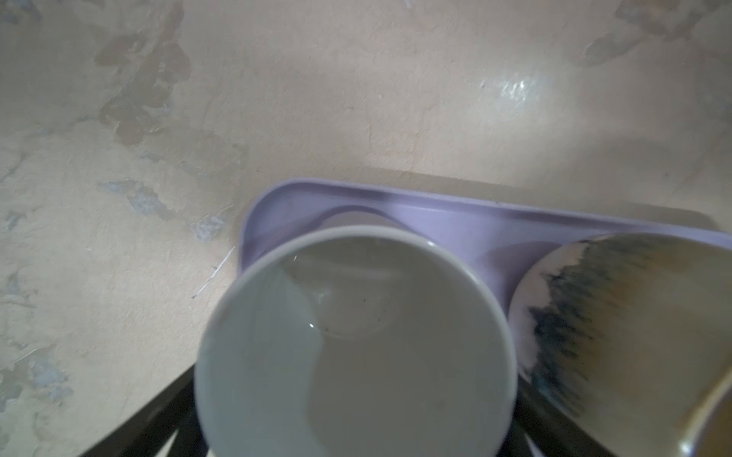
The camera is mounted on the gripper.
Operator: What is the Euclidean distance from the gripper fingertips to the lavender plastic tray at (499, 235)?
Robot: Approx. 4.6 inches
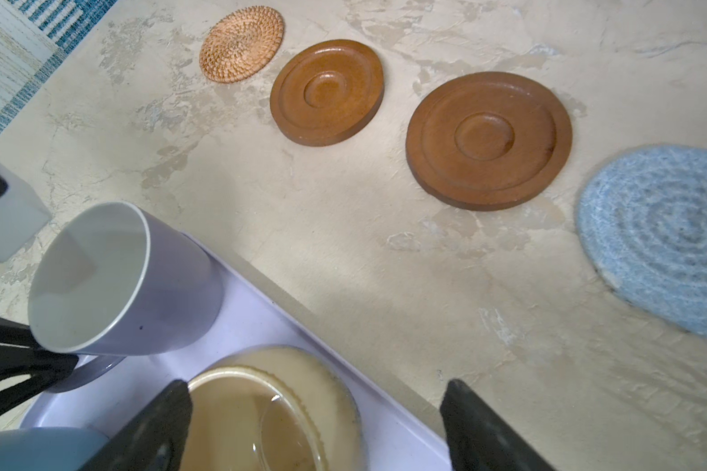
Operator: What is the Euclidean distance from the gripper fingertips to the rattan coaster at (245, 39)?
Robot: Approx. 14.6 inches
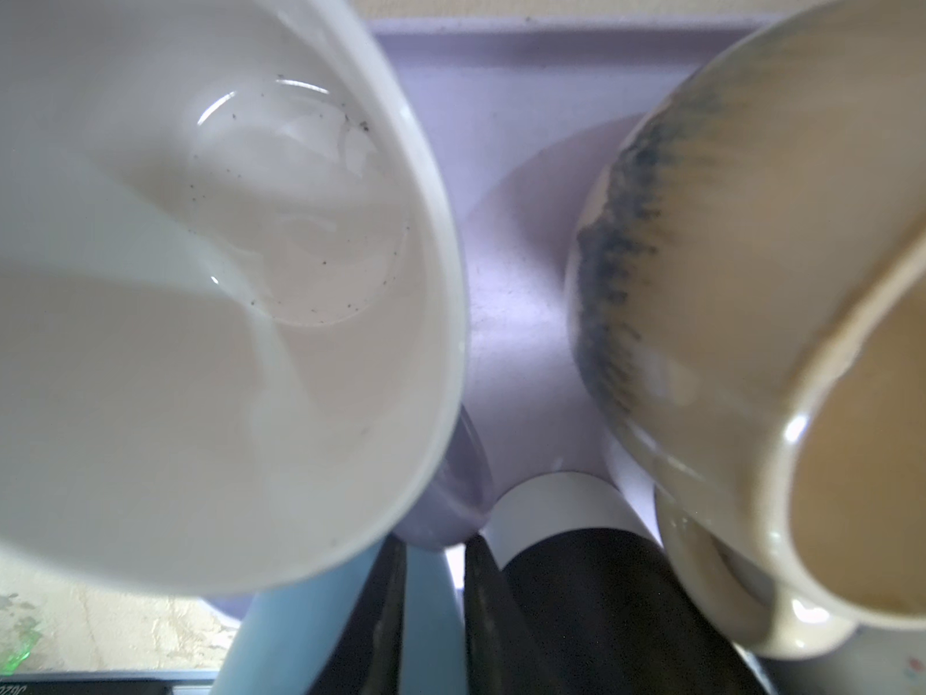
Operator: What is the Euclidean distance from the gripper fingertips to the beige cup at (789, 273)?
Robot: Approx. 3.4 inches
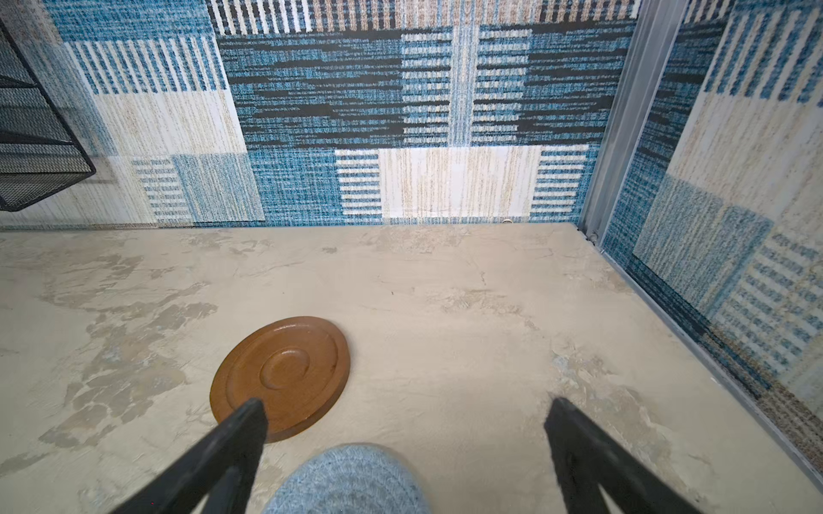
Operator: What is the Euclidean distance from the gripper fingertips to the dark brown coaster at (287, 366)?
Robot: Approx. 7.5 inches
